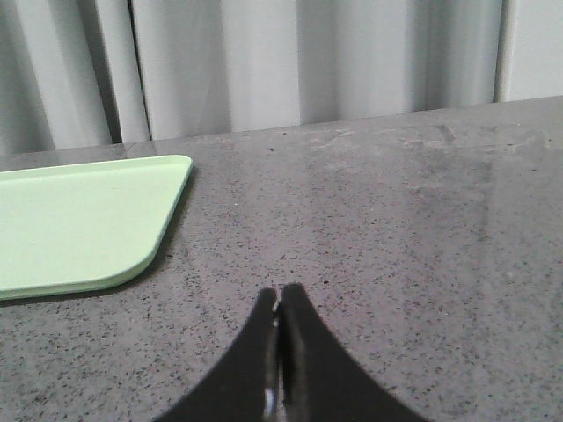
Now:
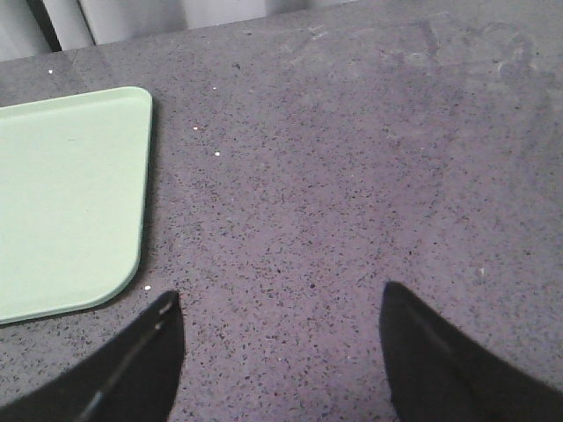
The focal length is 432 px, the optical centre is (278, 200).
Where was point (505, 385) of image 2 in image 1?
on the gripper
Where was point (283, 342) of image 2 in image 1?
hidden
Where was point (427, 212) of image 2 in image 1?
[448, 233]
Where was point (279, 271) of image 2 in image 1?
[292, 271]
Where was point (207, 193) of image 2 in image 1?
[229, 220]
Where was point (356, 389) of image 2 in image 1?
[369, 362]
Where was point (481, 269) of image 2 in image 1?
[509, 272]
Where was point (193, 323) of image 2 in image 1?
[197, 306]
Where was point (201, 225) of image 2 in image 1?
[220, 240]
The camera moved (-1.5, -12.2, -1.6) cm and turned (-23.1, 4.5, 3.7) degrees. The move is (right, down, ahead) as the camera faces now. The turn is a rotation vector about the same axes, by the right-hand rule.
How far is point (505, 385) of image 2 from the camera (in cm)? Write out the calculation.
In image 1: it moves with the camera, so can't triangulate
Depth ≈ 6.8 cm
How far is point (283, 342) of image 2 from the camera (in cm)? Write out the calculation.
In image 1: hidden, so can't triangulate
Depth ≈ 27.3 cm
